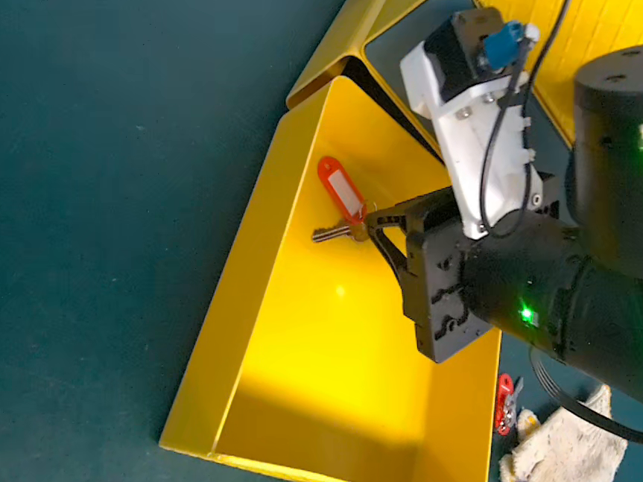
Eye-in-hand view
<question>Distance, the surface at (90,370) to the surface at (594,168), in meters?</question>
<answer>0.218 m</answer>
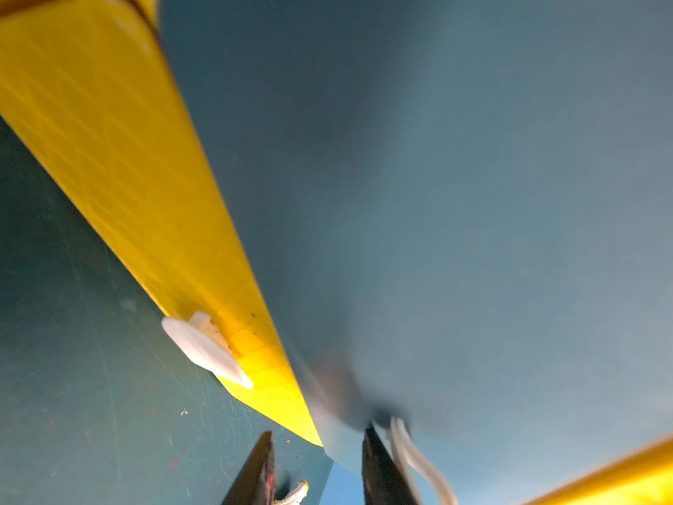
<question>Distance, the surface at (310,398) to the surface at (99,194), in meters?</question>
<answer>0.095 m</answer>
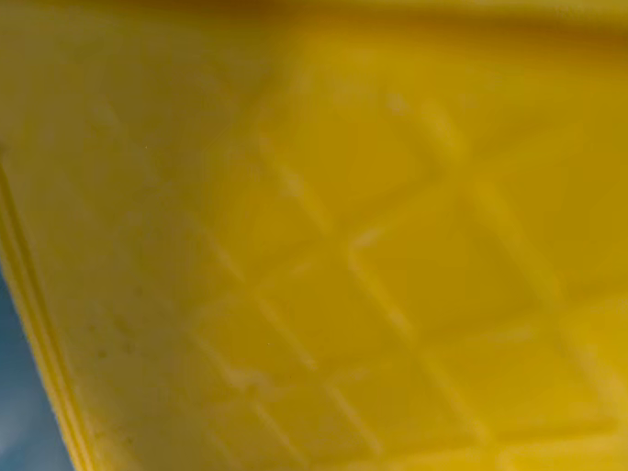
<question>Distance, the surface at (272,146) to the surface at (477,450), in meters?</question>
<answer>0.031 m</answer>
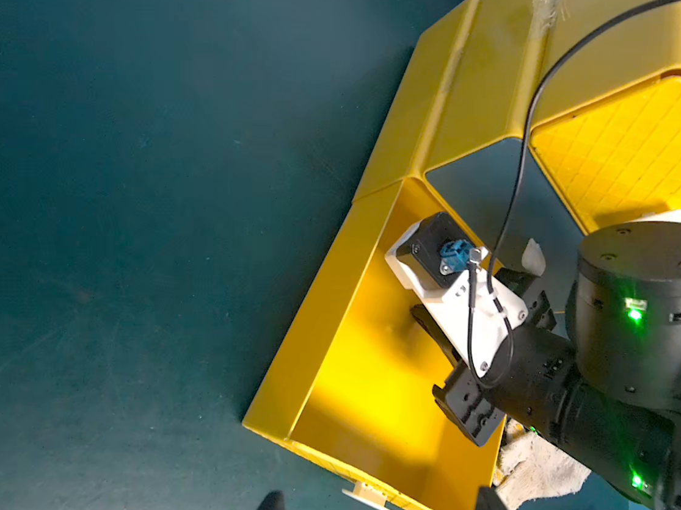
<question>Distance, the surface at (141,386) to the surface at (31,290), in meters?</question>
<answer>0.065 m</answer>
